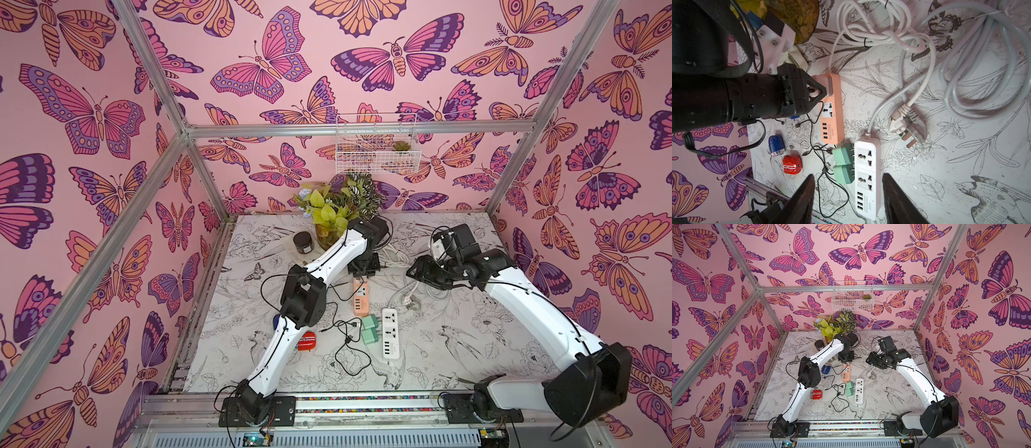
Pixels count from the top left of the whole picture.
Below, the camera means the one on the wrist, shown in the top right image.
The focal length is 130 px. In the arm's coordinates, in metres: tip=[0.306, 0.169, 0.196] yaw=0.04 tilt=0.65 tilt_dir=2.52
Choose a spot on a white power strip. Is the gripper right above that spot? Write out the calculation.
White power strip: at (867, 147)
Spot straight below the gripper: (893, 133)
Gap right in the picture ≈ -0.051 m
Gap up in the picture ≈ -0.034 m
Picture right, in the arm's axes = (cos(yaw), sin(yaw)) = (cos(0.04), sin(0.04)) = (0.999, 0.040)
Picture up, in the arm's axes = (-sin(yaw), cos(yaw)) = (-0.040, 0.999)
Move = gap right × picture right + gap up × picture up = -0.051 × (0.999, 0.040) + (-0.034) × (-0.040, 0.999) = (-0.050, -0.036) m
New position = tip + move = (0.306, 0.169) + (-0.050, -0.036) = (0.256, 0.133) m
Distance to move = √((-0.050)² + (-0.036)²) = 0.062 m
Lined up (within 0.02 m)? 0.062 ≥ 0.02, so no
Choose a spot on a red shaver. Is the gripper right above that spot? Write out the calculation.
Red shaver: at (791, 165)
Spot straight below the gripper: (893, 133)
Gap right in the picture ≈ -0.307 m
Gap up in the picture ≈ -0.137 m
Picture right, in the arm's axes = (cos(yaw), sin(yaw)) = (cos(0.04), sin(0.04)) = (0.999, 0.040)
Picture up, in the arm's axes = (-sin(yaw), cos(yaw)) = (-0.040, 0.999)
Move = gap right × picture right + gap up × picture up = -0.307 × (0.999, 0.040) + (-0.137) × (-0.040, 0.999) = (-0.301, -0.149) m
New position = tip + move = (0.306, 0.169) + (-0.301, -0.149) = (0.005, 0.020) m
Distance to move = √((-0.301)² + (-0.149)²) = 0.336 m
Lined up (within 0.02 m)? 0.336 ≥ 0.02, so no
